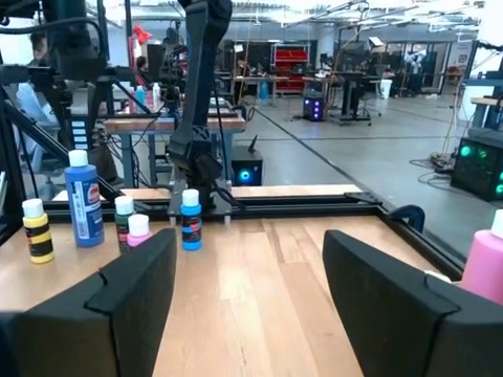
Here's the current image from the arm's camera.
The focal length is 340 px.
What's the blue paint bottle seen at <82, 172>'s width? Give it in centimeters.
Roughly 4.7 cm
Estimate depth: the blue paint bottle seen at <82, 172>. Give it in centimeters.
Roughly 54.4 cm
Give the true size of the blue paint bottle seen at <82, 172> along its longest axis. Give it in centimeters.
Roughly 16.5 cm
